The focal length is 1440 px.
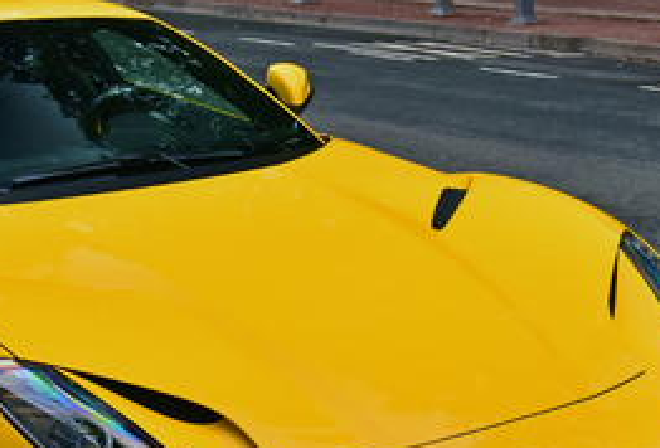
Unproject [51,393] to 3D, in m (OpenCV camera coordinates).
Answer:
(-0.52, 0.32, 2.66)

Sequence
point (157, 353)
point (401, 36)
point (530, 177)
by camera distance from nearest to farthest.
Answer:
point (157, 353)
point (530, 177)
point (401, 36)

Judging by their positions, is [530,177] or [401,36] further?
[401,36]

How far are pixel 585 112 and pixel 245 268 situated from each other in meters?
9.24

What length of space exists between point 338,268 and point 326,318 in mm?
280

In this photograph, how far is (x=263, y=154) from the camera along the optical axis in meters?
4.08

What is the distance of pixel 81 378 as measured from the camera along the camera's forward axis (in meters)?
2.69

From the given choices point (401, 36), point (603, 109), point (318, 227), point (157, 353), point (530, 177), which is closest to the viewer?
point (157, 353)

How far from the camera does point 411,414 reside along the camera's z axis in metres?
2.75

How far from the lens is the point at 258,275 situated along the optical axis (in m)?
3.19

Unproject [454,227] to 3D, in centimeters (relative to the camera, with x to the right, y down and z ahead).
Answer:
(31, 1, 364)

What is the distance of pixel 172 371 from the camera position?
9.02 feet

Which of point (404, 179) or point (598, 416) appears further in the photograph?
point (404, 179)

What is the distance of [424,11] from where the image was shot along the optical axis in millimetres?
21302

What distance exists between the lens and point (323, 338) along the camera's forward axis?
2.94m

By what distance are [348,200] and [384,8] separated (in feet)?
60.1

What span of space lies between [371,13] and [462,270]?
59.2 ft

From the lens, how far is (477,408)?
2.81 meters

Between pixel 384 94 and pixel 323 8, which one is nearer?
pixel 384 94

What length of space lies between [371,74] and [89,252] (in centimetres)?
1162

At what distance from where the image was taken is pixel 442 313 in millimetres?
3121

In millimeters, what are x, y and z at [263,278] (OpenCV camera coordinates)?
(-148, 120, 3179)

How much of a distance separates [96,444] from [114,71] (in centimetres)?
188
